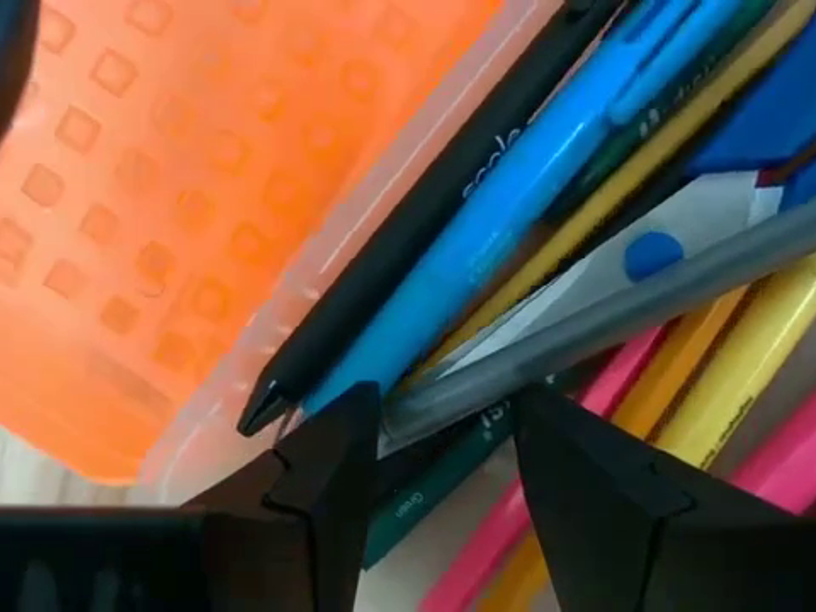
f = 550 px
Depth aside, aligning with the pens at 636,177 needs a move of 3.4 cm right and 4.4 cm up.
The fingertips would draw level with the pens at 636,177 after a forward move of 0.7 cm.
